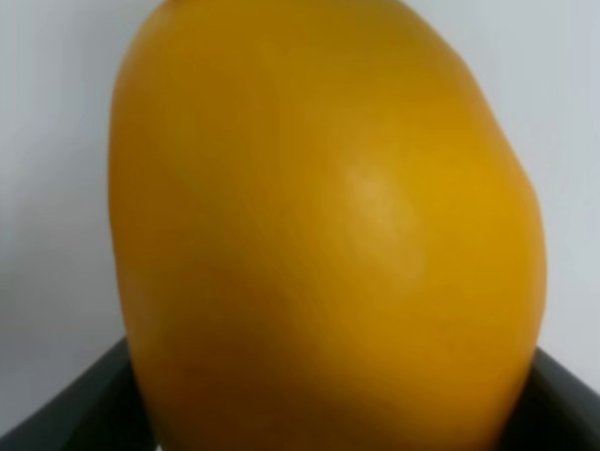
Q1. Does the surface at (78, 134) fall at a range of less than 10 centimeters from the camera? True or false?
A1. false

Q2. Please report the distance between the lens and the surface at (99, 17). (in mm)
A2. 197 millimeters

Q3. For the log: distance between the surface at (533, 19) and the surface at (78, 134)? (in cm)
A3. 14.6 centimeters

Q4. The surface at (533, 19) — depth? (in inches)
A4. 7.7 inches

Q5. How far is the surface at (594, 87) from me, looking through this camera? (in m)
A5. 0.192 meters

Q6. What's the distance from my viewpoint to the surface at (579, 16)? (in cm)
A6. 19.6 centimeters

